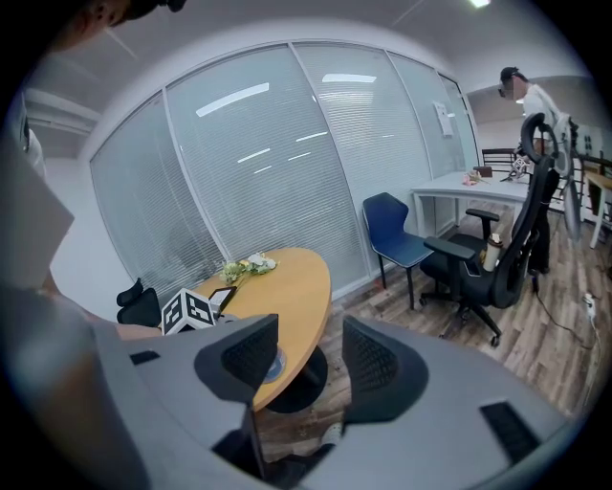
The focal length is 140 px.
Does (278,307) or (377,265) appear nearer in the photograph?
(278,307)

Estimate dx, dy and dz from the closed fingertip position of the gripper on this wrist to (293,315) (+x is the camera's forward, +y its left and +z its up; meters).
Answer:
(0.278, 0.036, -0.148)

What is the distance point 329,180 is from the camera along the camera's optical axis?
1.027m

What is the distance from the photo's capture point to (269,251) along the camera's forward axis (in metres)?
0.992

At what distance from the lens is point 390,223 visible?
1101mm

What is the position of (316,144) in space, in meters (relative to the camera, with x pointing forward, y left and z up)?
(0.929, -0.058, 0.737)

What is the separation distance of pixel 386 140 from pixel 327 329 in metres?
1.720

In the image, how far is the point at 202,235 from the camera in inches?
37.09

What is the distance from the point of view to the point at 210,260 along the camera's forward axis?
1.007 meters

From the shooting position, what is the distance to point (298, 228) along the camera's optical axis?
108.3 cm

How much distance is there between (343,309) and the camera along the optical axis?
1220 millimetres

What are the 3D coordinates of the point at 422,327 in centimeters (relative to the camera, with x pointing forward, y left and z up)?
(76.5, -79.4, -57.9)

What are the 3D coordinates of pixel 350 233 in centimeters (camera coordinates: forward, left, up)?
(119.4, -35.9, 9.1)

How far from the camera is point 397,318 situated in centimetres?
93.2

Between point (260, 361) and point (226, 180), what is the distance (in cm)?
109.1

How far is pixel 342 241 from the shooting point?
3.929 ft

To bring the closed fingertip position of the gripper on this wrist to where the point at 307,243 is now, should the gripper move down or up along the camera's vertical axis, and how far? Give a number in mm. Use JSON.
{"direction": "up", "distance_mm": 62}

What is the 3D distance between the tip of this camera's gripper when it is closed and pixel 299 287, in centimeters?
40.2

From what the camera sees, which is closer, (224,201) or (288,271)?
(288,271)

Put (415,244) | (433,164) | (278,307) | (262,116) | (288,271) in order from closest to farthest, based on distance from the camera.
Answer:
(278,307)
(288,271)
(262,116)
(415,244)
(433,164)

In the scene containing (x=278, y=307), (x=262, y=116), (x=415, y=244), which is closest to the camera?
(x=278, y=307)

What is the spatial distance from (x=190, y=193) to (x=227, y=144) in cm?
43.8

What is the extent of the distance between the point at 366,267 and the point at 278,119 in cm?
145.0

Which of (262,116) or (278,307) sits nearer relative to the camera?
(278,307)

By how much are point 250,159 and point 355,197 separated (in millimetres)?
842

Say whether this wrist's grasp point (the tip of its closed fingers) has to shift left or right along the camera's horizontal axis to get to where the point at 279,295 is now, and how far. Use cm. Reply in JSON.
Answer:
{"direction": "left", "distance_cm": 9.5}

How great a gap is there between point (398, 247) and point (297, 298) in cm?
95.2
